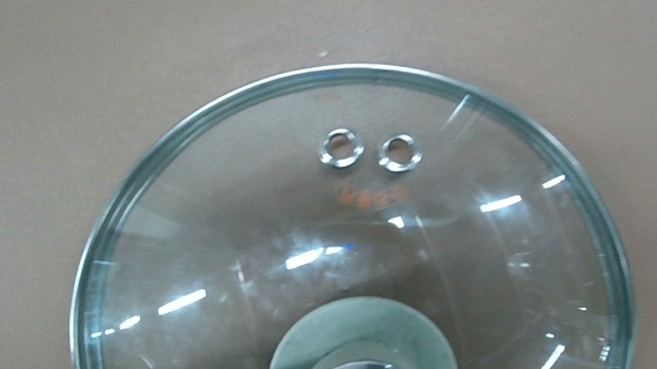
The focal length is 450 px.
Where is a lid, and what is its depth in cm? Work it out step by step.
Position in the image: (327, 184)
Edge pixels: (75, 288), (630, 288)
Size in the image = 630 - 75 = 555 px
True size: about 24.0 cm
Distance = focal length * true size / size in the image = 450 * 24.0 / 555 = 19.5 cm
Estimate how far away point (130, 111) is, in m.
0.176
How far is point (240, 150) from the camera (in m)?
0.181
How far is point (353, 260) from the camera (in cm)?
19.2
